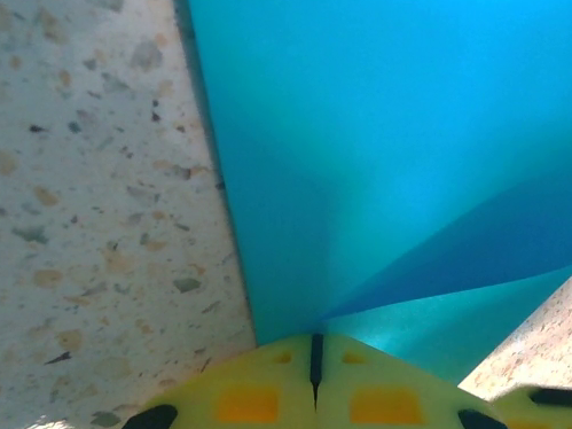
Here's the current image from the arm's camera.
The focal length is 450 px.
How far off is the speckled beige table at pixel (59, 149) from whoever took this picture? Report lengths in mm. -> roughly 53 millimetres
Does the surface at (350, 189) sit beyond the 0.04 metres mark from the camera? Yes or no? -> yes
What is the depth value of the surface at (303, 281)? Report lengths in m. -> roughly 0.084 metres
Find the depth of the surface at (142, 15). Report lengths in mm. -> roughly 51 millimetres
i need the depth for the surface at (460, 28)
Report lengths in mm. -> roughly 76 millimetres
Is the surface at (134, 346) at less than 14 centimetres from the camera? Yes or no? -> yes
